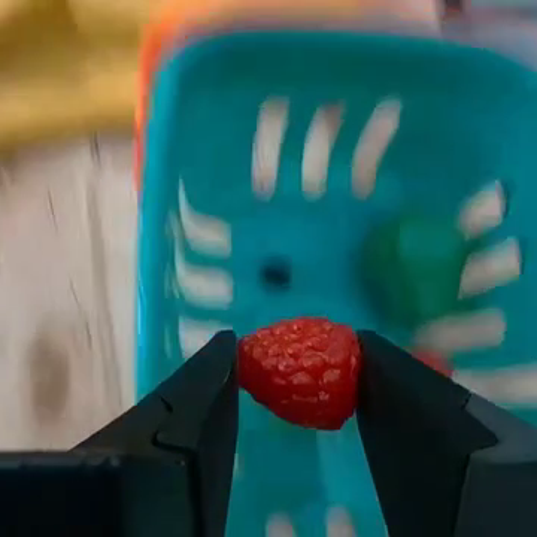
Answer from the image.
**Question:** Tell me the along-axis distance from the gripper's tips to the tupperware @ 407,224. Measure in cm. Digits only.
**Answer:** 12.0

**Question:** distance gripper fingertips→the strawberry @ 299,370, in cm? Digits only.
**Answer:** 1.4

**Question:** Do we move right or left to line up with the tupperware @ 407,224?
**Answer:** right

